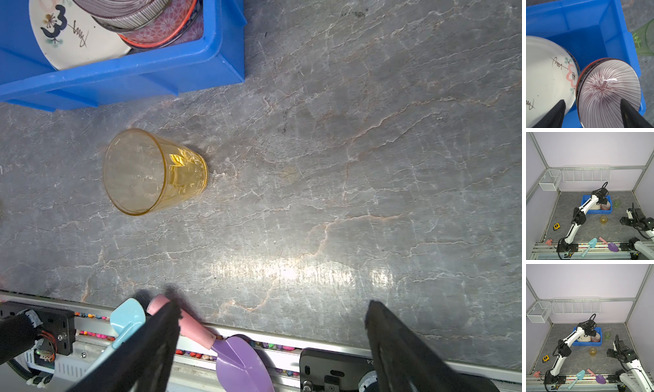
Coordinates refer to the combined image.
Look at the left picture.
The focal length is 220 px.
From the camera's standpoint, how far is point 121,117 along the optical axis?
355 mm

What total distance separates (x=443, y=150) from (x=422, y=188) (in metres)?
0.042

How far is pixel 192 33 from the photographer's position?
215 millimetres

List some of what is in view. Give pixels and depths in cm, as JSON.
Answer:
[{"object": "red-rimmed patterned bowl", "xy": [158, 33], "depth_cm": 20.1}]

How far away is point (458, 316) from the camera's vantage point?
219 millimetres

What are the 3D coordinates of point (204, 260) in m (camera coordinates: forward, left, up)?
(0.318, 0.078, -0.085)

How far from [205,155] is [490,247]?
336 millimetres

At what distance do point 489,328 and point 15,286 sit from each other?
76.4cm

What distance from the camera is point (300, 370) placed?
0.269 m

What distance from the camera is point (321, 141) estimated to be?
0.254m

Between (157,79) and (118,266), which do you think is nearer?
(157,79)

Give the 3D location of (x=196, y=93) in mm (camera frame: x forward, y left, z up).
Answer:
(307, 88, 133)

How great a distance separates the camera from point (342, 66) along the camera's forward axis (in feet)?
0.792

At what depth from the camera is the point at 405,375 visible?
0.227 feet

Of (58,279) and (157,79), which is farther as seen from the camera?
(58,279)

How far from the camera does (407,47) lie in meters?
0.219

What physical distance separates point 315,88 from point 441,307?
0.261 m
